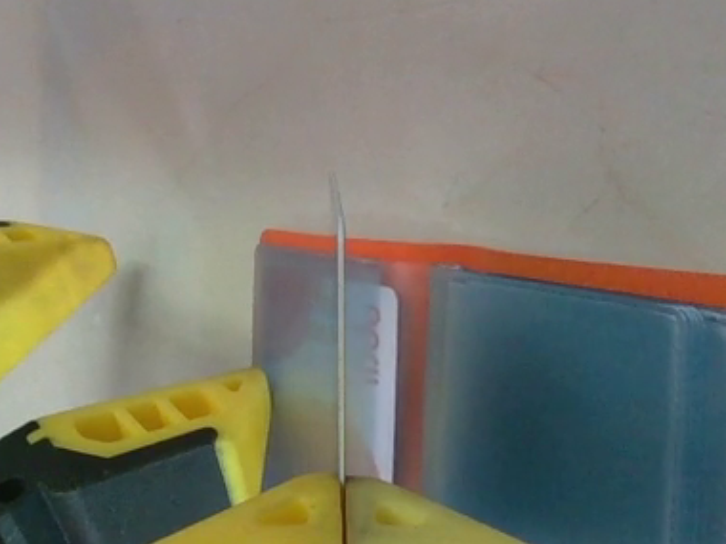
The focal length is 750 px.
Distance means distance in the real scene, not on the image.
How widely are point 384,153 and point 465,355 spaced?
0.054 m

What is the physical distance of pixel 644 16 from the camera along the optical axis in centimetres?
13.5

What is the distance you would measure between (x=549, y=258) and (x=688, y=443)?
0.043 metres

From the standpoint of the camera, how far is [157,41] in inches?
10.40

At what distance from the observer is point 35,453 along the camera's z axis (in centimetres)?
15.4

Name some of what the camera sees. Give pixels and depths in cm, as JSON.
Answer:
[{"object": "credit card", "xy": [373, 380], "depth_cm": 18.6}]

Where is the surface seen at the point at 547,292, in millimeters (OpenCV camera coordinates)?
(35, 4, 147)

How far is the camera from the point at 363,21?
187 mm

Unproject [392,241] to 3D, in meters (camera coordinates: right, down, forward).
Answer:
(0.007, -0.008, 0.183)

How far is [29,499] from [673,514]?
12.0cm

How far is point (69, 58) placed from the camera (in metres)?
0.322

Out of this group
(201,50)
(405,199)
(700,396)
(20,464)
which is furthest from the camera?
(201,50)

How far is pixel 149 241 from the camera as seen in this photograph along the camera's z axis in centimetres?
27.5

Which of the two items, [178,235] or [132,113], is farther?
[132,113]

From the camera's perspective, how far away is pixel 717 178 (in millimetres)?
128

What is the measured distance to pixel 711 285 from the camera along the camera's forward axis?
128 mm

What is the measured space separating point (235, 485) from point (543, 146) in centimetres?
10.3

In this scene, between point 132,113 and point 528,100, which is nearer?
point 528,100
